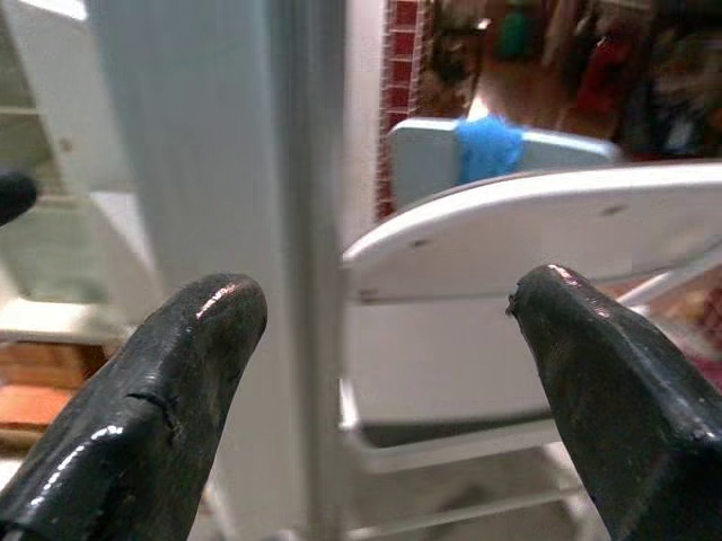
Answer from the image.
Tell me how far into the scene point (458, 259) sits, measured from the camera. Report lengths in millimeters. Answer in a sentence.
The distance from the camera to point (458, 259) is 336 mm.

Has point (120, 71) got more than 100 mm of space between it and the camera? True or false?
true

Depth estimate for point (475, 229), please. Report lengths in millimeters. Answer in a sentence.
The camera sees point (475, 229) at a depth of 303 mm.

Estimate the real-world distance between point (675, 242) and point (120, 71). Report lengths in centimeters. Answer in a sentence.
The actual distance between point (675, 242) and point (120, 71) is close to 40.8 cm.

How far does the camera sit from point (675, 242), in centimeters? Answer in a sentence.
The z-distance from the camera to point (675, 242) is 37.0 cm.

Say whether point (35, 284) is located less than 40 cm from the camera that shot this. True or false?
false

